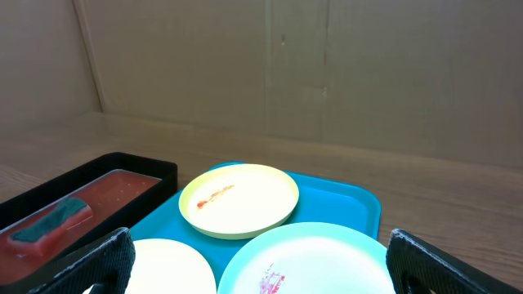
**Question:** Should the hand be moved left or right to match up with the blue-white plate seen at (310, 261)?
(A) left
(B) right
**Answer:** B

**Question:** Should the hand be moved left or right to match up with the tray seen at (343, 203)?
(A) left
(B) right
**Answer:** B

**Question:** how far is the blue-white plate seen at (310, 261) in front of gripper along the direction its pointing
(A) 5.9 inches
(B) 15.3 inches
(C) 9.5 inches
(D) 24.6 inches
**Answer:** A

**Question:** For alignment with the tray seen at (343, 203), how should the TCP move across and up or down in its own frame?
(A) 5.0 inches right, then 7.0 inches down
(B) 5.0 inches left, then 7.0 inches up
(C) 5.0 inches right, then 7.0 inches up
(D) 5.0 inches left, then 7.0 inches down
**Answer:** A

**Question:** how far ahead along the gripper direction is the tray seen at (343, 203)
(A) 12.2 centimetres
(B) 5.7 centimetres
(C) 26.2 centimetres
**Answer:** C

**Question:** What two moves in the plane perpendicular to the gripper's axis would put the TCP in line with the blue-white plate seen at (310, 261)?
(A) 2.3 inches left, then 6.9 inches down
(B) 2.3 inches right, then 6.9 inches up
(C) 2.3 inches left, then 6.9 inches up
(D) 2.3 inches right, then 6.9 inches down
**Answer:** D

